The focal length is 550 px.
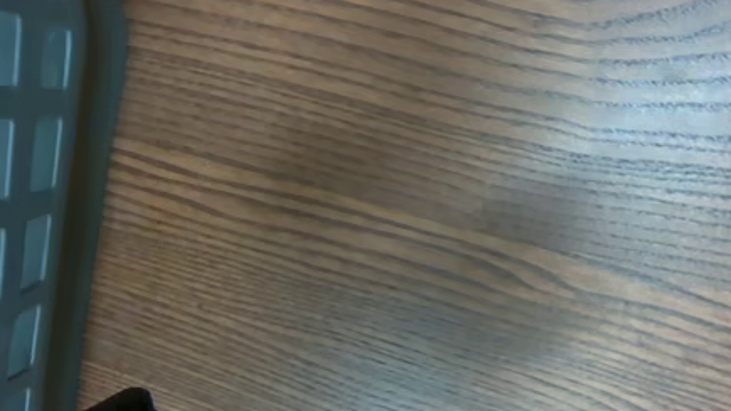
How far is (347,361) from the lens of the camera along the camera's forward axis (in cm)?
24.6

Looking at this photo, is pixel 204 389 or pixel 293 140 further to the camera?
pixel 204 389

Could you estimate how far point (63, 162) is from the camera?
217 millimetres

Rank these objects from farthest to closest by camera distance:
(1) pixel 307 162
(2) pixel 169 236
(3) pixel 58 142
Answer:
(2) pixel 169 236, (1) pixel 307 162, (3) pixel 58 142

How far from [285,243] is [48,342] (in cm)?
10.3

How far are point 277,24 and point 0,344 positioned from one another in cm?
15.6

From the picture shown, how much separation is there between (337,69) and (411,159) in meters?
0.047

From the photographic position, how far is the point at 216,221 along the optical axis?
252mm

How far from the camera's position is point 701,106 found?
19.5cm

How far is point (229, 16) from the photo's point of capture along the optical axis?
23.7cm

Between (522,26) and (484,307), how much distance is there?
0.375ft

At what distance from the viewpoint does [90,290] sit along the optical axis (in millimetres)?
273

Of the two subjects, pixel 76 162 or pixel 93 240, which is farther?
pixel 93 240

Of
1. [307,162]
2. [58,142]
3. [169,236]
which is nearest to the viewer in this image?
[58,142]

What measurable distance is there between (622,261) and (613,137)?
5.0 centimetres

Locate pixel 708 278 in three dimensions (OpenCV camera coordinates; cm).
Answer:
(13.7, 2.9, 20.2)

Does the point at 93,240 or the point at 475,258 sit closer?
the point at 475,258

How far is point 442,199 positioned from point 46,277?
0.513ft

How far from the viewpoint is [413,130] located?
224 millimetres

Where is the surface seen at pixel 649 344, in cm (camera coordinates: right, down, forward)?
(11.7, 5.7, 21.2)

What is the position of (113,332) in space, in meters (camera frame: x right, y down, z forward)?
(-0.120, 0.061, 0.274)

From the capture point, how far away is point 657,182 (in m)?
0.203

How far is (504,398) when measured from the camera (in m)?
0.230
